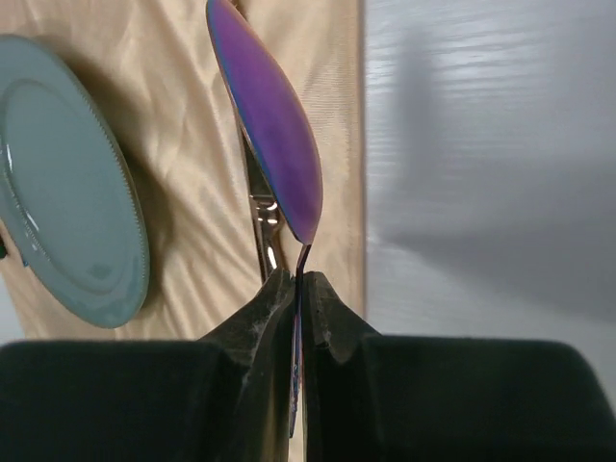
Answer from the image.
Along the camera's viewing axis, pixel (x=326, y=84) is 0.16 m out.
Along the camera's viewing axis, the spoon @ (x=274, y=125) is 0.10 m out.
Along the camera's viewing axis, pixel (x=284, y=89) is 0.10 m out.
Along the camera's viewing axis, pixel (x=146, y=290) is 0.26 m out.
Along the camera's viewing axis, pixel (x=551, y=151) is 0.12 m out.
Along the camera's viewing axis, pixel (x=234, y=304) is 0.24 m out.
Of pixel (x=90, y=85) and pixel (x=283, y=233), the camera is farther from pixel (x=90, y=85).
